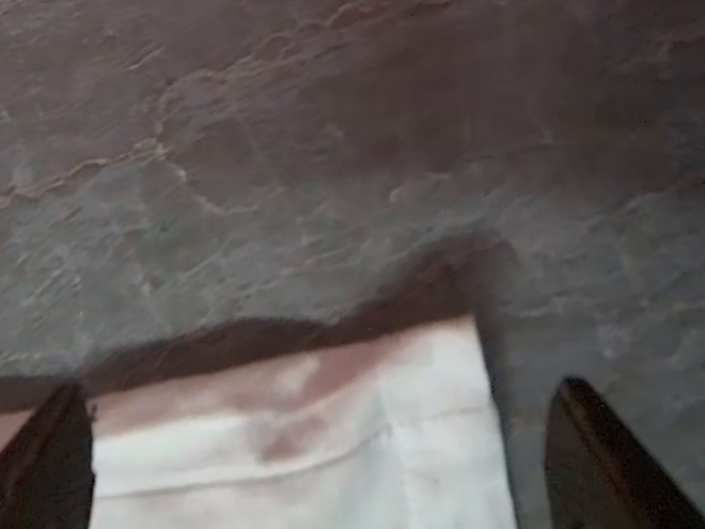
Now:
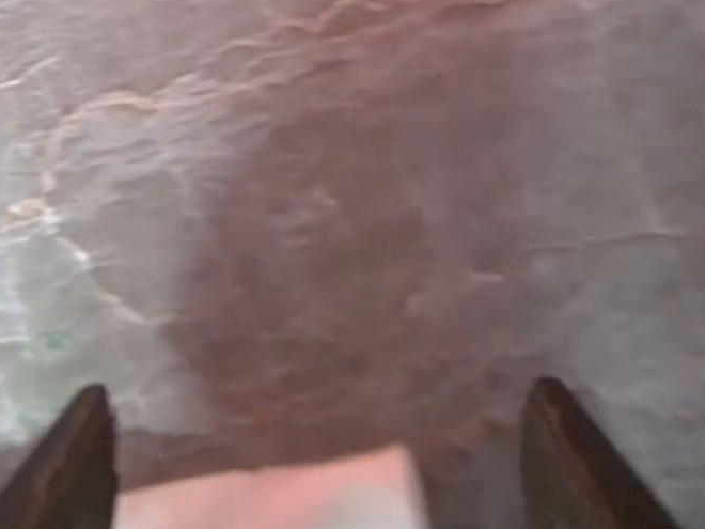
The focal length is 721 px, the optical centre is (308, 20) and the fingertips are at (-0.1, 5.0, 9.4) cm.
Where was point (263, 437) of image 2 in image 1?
[300, 281]
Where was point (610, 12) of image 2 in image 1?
[516, 6]
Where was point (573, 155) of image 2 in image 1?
[494, 97]
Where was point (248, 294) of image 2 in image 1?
[288, 192]
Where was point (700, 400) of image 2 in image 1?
[579, 247]
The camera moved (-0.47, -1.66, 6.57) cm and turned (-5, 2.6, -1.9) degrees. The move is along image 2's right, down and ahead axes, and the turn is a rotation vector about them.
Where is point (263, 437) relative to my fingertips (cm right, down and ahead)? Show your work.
Same point in image 1: (300, 281)
Lens distortion: small
With the camera's turn undone = (300, 281) rotated by (5, -2.6, 1.9) degrees = (260, 211)
Disparity in y = 211 - 437 = -226 px
Pixels from centre = 211 - 20 = 191 px
Depth = (focal length * move down - pixels from centre * move ahead) / disparity = (721 * (-1.66) - 191 * 6.57) / (-226) = (-1196.86 - 1254.87) / (-226) = -2451.73 / (-226) = 10.8 cm
Right of the camera ≈ -0.7 cm
Down from the camera ≈ 5.9 cm
From the fingertips = (right, down, depth) - fingertips = (-0.7, 5.9, 10.8) - (-0.1, 5.0, 9.4) = (-0.6, 0.9, 1.4) cm
Between the fingers? maybe
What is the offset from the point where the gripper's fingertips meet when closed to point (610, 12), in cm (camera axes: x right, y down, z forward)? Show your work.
Same point in image 1: (516, 6)
Lens distortion: small
With the camera's turn undone = (516, 6) rotated by (5, -2.6, 1.9) degrees = (483, -50)
Disparity in x = 483 - 610 = -127 px
Pixels from centre = 483 - 308 = 175 px
Depth = (focal length * move right - pixels from centre * move ahead) / disparity = (721 * (-0.47) - 175 * 6.57) / (-127) = (-338.87 - 1149.75) / (-127) = -1488.62 / (-127) = 11.7 cm
Right of the camera = (x - centre x) * depth / focal length = (610 - 308) * 11.7 / 721 = 4.9 cm
Down from the camera = (y - centre y) * depth / focal length = (12 - 20) * 11.7 / 721 = -0.1 cm
From the fingertips = (right, down, depth) - fingertips = (4.9, -0.1, 11.7) - (-0.1, 5.0, 9.4) = (5.0, -5.1, 2.3) cm
Between the fingers? no
